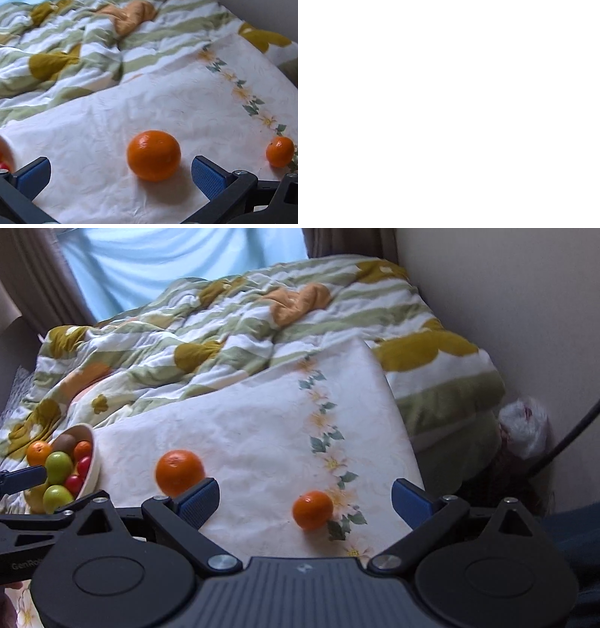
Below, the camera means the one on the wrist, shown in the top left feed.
Confirm or deny: the large orange at column 153, row 155 is wider than 100mm. (yes/no) no
Please compare the white flowered cloth at column 137, row 105 and the large orange at column 153, row 155 and say which is nearer to the camera. the large orange
Could you estimate how far the small orange at column 280, row 151 is from the camera? ~220mm
